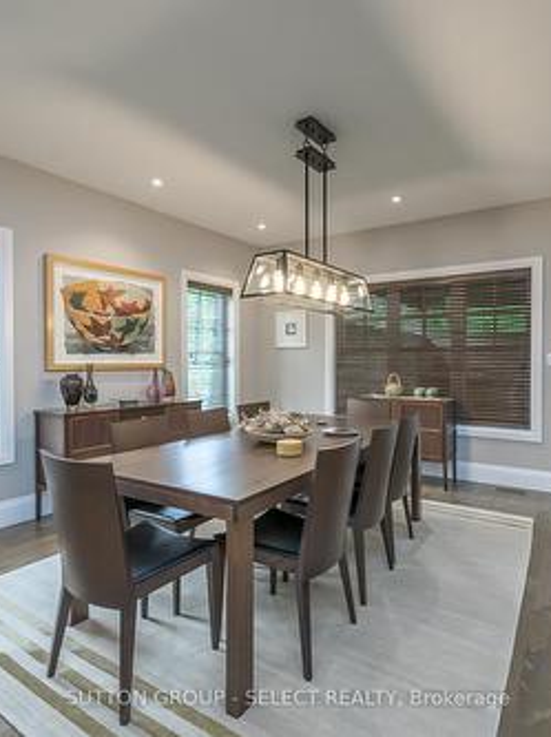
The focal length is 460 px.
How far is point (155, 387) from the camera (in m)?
4.301
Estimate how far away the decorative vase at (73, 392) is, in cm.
355.1
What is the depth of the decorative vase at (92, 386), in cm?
376.4
